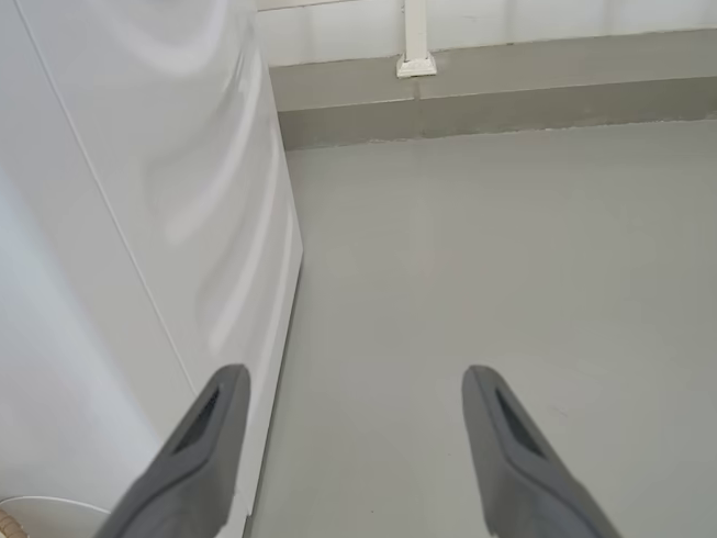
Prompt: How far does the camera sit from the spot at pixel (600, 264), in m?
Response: Somewhere near 0.678 metres.

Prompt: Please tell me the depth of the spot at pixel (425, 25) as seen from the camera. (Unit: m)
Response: 1.041 metres from the camera.

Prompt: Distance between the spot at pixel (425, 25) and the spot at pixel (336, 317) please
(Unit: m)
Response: Just about 0.650 metres.

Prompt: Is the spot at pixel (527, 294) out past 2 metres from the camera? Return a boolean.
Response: false

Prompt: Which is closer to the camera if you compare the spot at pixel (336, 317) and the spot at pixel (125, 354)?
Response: That's the spot at pixel (125, 354).

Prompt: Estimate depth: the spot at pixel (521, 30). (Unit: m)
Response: It's about 1.116 metres away.

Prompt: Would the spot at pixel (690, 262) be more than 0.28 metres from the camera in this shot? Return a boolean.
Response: true

